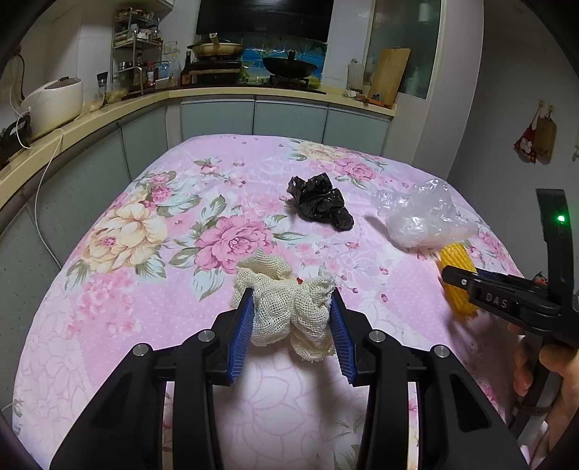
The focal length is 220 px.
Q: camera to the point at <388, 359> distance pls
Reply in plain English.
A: About 0.06 m.
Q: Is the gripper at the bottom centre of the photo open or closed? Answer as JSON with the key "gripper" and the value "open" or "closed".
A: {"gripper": "open"}
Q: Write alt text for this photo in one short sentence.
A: Black grippers reach over a table with a floral cloth and crumpled items in a kitchen.
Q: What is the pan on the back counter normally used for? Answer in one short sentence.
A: It is normally used for cooking food on a stove.
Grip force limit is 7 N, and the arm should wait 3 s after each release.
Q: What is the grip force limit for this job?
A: 7 N
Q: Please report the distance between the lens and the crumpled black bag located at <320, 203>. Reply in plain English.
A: Around 0.23 m.
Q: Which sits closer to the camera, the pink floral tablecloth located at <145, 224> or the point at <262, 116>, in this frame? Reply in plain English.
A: The nearer one is the pink floral tablecloth located at <145, 224>.
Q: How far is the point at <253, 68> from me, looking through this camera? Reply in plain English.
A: It's roughly 1.17 m from the lens.
